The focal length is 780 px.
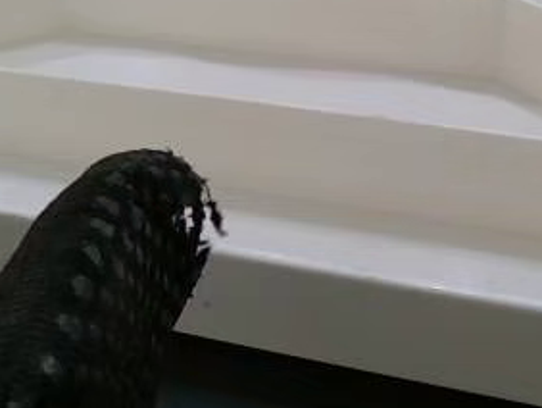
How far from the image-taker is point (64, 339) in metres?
0.066

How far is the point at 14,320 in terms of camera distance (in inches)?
2.58

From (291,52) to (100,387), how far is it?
163mm

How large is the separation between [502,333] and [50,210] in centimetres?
9.2

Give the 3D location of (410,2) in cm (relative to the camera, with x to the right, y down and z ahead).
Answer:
(3.7, -5.3, 20.1)

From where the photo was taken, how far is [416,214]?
0.535 feet

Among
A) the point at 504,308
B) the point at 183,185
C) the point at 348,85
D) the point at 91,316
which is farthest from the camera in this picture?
the point at 348,85

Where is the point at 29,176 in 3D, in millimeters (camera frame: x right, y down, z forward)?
(-58, -7, 190)

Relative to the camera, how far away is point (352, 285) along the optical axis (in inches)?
5.76

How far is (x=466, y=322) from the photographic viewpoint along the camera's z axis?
0.143 m

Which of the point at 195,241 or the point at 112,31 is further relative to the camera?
the point at 112,31

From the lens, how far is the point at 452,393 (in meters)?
0.158

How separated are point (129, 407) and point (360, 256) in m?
0.088

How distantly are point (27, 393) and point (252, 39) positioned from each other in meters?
0.172

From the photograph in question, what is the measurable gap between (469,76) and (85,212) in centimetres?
15.1

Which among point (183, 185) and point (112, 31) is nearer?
point (183, 185)

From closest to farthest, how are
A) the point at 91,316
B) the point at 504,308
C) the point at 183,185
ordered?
the point at 91,316, the point at 183,185, the point at 504,308

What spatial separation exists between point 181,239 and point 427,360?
74mm

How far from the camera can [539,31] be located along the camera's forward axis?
0.190 meters

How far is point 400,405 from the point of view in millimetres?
157

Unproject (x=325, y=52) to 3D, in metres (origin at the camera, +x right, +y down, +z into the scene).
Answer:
(0.015, -0.042, 0.216)

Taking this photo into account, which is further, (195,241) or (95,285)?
(195,241)

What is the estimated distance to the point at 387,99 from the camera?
20.3 cm
